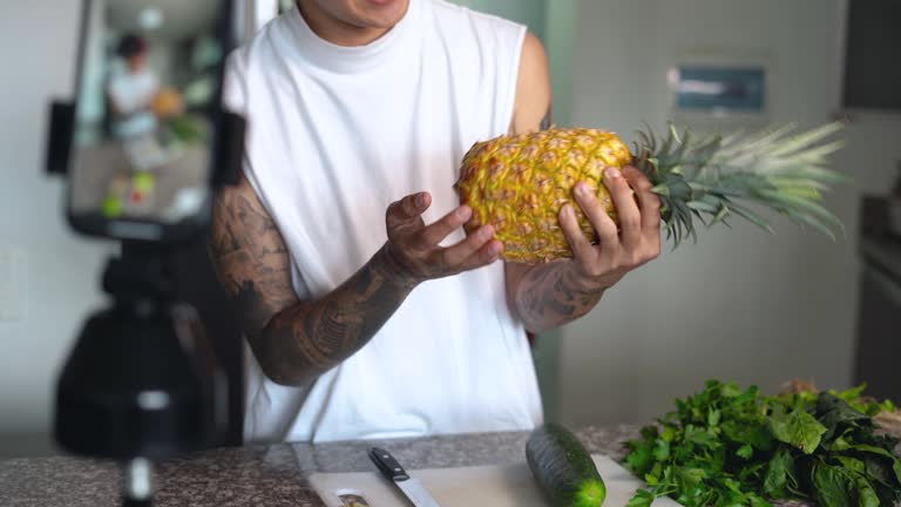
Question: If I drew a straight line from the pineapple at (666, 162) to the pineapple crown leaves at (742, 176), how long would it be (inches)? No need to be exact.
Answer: Roughly 3 in in a straight line.

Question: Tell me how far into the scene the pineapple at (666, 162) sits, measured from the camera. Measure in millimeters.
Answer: That's 1392 mm.

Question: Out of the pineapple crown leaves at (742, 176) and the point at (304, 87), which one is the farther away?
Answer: The point at (304, 87) is further away.

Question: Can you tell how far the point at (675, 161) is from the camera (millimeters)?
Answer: Estimated at 1382 mm.

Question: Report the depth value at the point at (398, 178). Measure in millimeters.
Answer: It's about 1708 mm away.

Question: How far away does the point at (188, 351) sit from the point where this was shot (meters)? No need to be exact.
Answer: Looks like 0.86 m.

